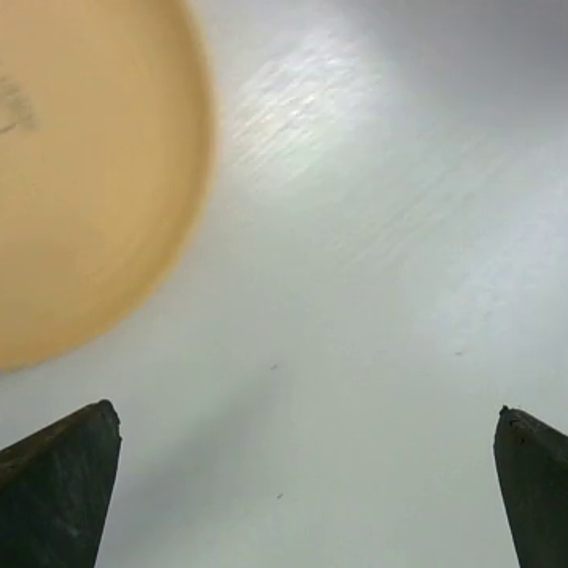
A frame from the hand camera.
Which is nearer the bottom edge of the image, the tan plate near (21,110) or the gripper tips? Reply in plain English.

The gripper tips are nearer the bottom of the image than the tan plate near (21,110).

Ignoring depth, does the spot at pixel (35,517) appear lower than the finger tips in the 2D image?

Yes.

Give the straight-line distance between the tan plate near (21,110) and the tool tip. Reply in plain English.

About 194 millimeters.

